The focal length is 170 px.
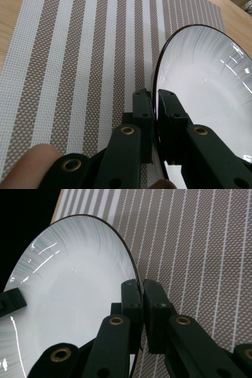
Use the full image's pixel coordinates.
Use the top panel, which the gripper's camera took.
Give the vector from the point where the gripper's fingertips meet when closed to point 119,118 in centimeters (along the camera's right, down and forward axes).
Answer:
(-2.3, 1.3, 3.8)

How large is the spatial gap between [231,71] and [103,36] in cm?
14.7

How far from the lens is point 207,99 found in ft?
0.587

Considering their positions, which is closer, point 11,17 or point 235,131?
point 11,17

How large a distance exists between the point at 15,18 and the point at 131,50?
0.102 meters

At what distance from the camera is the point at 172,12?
238 mm

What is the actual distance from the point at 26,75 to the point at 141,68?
0.103 m

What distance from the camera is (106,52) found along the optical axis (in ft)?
0.542

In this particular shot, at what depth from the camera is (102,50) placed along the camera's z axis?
163 mm

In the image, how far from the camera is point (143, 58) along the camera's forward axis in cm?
18.5

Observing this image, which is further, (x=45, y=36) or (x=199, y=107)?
(x=199, y=107)

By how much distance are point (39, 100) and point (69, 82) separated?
25 millimetres

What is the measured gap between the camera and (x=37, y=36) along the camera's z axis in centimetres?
14.0

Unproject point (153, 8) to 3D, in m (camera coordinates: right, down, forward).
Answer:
(0.037, -0.113, 0.221)

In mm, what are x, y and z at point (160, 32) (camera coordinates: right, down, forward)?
(43, -79, 213)

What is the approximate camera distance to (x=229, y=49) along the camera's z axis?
0.183 metres

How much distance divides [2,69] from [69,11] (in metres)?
0.078

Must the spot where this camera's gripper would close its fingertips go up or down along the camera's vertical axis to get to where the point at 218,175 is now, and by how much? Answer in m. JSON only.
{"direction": "down", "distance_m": 0.016}

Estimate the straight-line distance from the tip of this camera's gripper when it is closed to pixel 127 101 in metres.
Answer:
0.050

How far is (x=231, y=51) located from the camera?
18.3 cm

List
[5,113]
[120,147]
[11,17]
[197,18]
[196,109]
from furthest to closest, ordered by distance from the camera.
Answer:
[197,18] > [196,109] > [11,17] > [5,113] > [120,147]

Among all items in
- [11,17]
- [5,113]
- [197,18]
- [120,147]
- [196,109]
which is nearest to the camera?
[120,147]

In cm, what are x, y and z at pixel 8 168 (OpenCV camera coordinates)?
(-7.1, 4.4, 10.7)

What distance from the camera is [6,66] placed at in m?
0.124

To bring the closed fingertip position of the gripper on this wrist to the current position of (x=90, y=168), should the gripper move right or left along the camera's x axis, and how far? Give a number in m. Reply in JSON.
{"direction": "left", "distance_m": 0.030}
